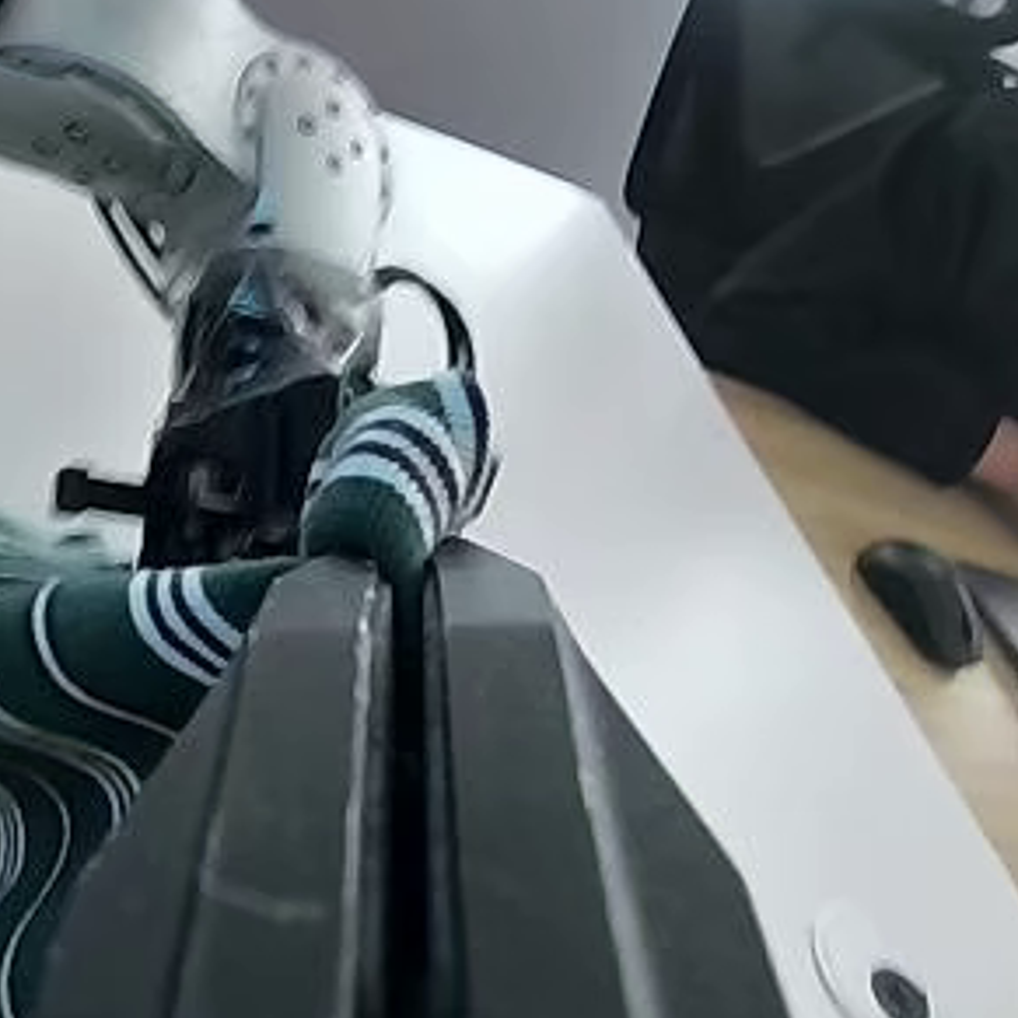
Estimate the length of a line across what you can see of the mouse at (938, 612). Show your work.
True span ≈ 9.7 cm
Opposite edges: (884, 544), (976, 658)
Span in pixels = √((976 - 884)² + (658 - 544)²) = 146 px
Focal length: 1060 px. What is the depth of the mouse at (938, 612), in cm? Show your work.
Distance from the camera = focal length × true span / span in pixels = 1060 × 9.7 / 146 = 70.4 cm
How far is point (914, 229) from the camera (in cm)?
93.6
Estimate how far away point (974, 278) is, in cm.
91.3
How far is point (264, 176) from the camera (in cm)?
27.7
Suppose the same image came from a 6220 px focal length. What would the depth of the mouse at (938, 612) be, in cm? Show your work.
Distance from the camera = focal length × true span / span in pixels = 6220 × 9.7 / 146 = 413.2 cm
